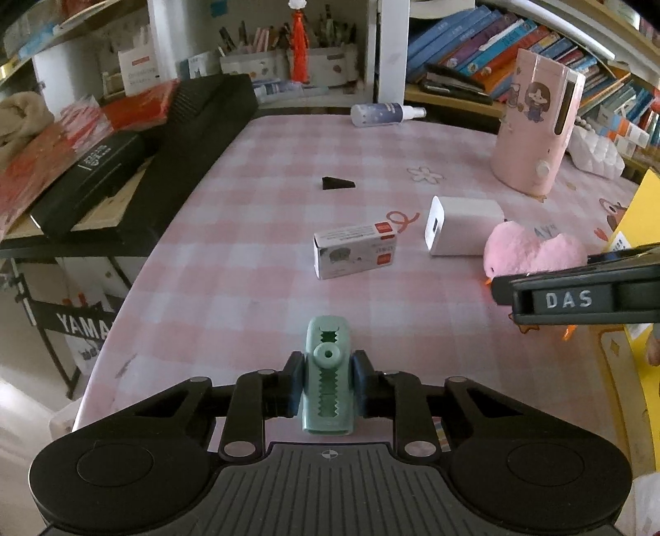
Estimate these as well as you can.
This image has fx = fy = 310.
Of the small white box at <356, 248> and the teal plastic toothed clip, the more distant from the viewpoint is the small white box.
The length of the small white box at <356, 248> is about 0.055 m.
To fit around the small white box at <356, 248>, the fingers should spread 0.032 m.
